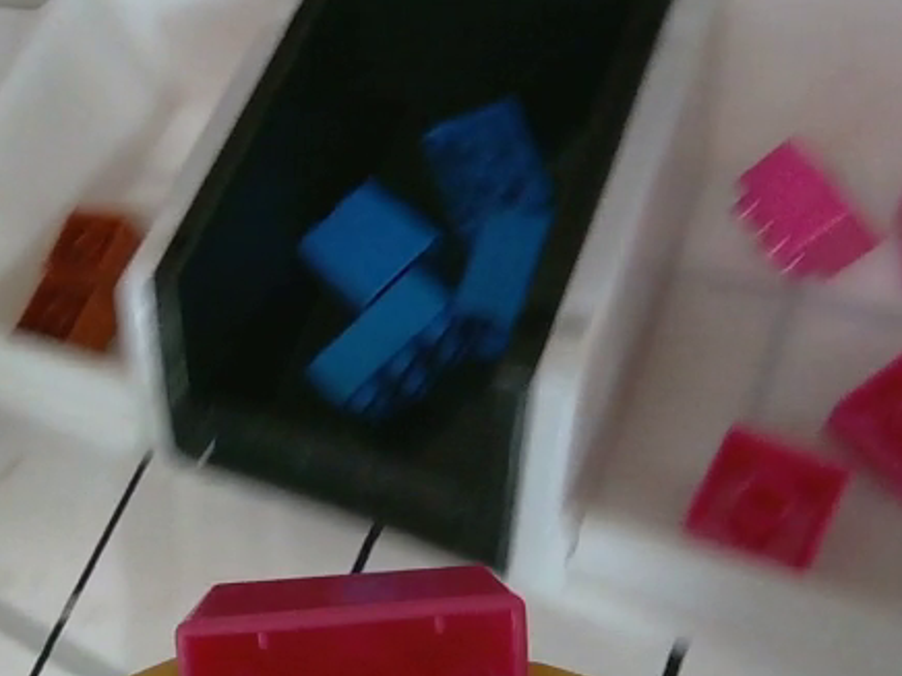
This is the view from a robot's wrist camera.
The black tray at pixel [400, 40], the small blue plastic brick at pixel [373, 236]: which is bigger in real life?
the black tray
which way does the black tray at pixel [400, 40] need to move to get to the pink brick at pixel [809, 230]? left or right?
right
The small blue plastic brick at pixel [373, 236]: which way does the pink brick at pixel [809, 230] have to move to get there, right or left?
left
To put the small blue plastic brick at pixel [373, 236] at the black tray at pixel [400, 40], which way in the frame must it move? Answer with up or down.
up
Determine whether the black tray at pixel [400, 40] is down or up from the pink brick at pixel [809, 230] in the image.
up
